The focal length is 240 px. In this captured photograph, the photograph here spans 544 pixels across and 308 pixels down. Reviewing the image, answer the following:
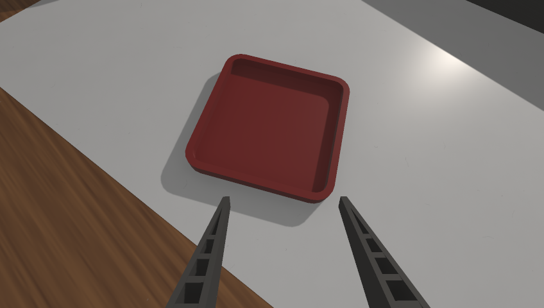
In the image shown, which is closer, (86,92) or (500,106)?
(86,92)

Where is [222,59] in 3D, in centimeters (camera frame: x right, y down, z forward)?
(-4.9, -9.3, 24.1)

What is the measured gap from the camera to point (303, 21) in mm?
271

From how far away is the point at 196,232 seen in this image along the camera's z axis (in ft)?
0.570

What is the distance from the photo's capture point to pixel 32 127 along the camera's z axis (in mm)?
200

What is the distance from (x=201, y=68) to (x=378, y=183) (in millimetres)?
192

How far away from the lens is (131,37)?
24.7 cm

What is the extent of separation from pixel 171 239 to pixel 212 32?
0.207m

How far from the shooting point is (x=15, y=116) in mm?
204

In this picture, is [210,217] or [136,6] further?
[136,6]

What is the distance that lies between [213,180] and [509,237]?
0.230m

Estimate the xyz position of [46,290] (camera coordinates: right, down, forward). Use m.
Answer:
(-0.143, 0.087, 0.155)

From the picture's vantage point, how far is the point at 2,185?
0.590 ft

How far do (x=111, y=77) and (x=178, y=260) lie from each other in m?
0.176

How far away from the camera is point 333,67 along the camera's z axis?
9.68 inches

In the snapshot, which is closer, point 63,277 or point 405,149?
point 63,277

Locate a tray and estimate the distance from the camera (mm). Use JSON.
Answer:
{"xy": [272, 128], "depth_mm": 209}

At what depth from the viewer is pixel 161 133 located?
204mm
